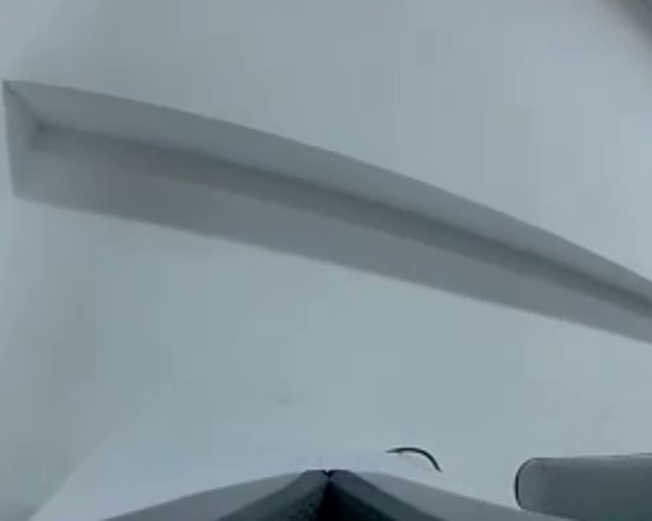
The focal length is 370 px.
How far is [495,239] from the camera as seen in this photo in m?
0.888

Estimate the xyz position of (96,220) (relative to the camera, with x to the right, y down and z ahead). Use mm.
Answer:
(-423, -81, 617)

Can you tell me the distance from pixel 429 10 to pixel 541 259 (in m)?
0.708

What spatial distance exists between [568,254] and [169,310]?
95.9 cm

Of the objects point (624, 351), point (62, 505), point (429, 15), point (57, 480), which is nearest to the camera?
point (62, 505)

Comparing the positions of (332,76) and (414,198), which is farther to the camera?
(414,198)

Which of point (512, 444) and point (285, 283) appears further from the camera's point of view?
point (512, 444)

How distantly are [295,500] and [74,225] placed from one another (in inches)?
27.67

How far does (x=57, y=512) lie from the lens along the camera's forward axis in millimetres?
193

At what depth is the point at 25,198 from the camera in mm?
579

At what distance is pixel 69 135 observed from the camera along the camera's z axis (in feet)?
2.047

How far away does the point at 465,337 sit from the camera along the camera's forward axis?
0.827m

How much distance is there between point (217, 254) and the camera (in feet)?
2.230

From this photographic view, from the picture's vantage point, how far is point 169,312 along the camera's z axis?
24.86 inches

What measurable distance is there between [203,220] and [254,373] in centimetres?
30.7

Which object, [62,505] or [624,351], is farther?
[624,351]

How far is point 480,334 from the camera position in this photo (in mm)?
843

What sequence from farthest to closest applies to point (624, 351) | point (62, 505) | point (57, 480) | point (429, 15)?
point (624, 351) > point (429, 15) > point (57, 480) > point (62, 505)

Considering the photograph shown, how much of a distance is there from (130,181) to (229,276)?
265 millimetres

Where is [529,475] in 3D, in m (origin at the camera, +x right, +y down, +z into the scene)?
(0.084, 0.087, 0.123)

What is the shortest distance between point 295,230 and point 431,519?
2.245ft

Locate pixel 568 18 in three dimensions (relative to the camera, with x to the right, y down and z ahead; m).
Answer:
(0.826, -0.857, 1.028)

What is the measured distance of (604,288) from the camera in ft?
3.434
